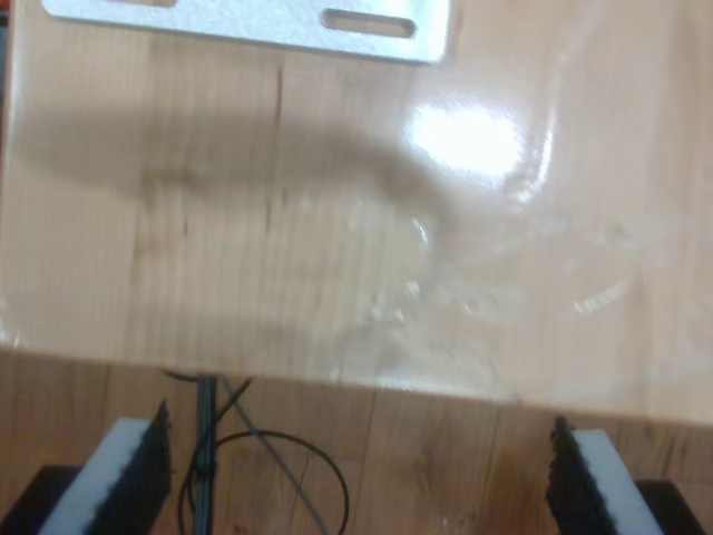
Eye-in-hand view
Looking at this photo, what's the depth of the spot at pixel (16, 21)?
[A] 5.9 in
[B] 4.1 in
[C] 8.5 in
[C] 8.5 in

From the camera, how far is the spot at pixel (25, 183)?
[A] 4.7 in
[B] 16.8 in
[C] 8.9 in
[C] 8.9 in

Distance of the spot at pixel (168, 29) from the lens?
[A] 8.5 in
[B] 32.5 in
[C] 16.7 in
[A] 8.5 in

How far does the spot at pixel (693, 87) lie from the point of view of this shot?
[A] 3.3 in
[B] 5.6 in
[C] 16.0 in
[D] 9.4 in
[D] 9.4 in

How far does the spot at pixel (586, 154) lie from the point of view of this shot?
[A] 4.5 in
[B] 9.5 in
[B] 9.5 in

